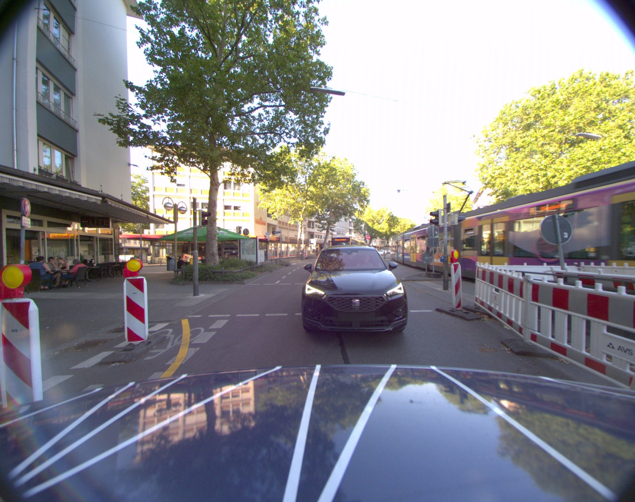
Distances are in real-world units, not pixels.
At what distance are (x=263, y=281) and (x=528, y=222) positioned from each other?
10869 mm

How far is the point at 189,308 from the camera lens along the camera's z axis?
6.57 m

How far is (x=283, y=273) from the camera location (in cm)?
1546

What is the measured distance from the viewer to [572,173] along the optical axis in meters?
21.2

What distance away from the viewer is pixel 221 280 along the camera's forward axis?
1024cm

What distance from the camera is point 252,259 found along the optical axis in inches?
650

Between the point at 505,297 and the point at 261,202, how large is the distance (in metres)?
34.1

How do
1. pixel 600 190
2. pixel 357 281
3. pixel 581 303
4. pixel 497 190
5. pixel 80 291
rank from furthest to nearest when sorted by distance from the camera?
pixel 497 190
pixel 80 291
pixel 600 190
pixel 357 281
pixel 581 303

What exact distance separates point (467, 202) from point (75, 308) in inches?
2338

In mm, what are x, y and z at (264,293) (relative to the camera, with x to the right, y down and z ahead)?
(-2154, 1550, 8788)

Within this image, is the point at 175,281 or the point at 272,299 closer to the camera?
the point at 272,299

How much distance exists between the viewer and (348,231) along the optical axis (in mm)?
79609

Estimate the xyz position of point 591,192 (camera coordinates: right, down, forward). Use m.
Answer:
(6.72, -1.50, 5.50)

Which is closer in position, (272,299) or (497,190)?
(272,299)

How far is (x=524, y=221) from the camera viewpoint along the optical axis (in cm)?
713

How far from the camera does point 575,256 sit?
5.67 metres

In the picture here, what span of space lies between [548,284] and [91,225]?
1794 cm

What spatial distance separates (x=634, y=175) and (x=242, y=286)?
39.0ft

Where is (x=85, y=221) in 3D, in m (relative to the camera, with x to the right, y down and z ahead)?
(-12.19, -1.65, 11.67)

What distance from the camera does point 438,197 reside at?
5958cm

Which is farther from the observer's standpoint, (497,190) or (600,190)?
(497,190)

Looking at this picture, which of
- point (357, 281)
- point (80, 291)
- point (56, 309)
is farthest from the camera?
point (80, 291)

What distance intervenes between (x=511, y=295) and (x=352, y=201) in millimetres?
40106
